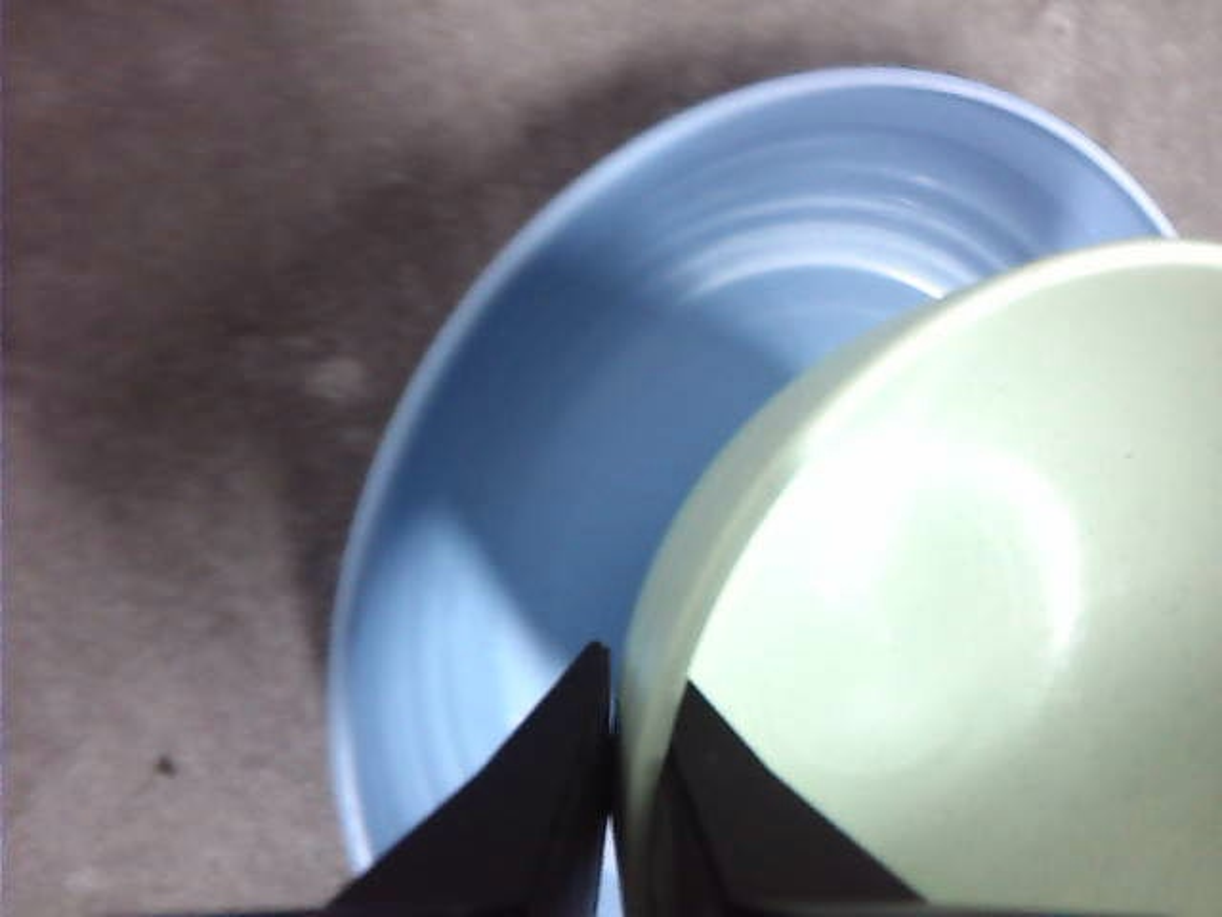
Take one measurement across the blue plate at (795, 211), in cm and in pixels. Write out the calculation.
True size ≈ 15.4 cm
Opposite edges: (332, 632), (1013, 98)
Apparent size = √((1013 − 332)² + (632 − 98)²) = 865 px
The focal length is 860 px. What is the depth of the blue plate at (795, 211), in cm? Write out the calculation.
Depth = focal length × true size / apparent size = 860 × 15.4 / 865 = 15.3 cm
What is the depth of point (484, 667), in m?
0.16
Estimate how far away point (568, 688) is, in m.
0.10
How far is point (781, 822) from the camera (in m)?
0.08
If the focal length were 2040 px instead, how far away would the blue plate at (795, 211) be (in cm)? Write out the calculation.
Depth = focal length × true size / apparent size = 2040 × 15.4 / 865 = 36.3 cm
